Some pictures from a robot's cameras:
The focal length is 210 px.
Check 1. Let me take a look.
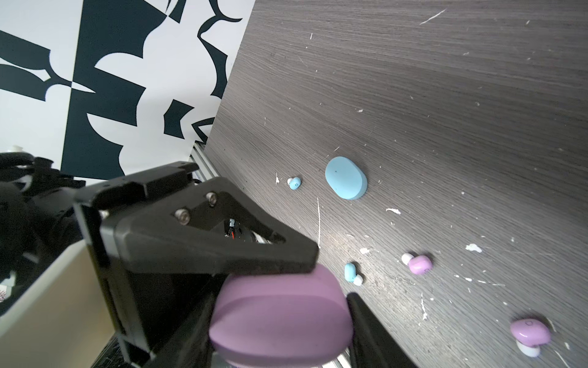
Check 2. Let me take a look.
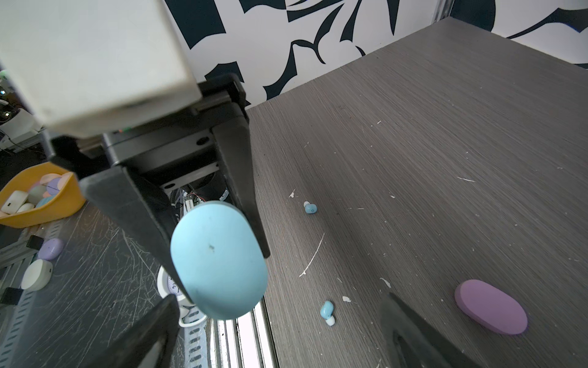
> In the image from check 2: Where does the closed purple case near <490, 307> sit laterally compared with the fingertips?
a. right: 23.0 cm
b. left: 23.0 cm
a.
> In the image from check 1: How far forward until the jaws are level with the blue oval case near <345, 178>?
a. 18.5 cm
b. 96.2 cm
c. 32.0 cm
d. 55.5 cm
a.
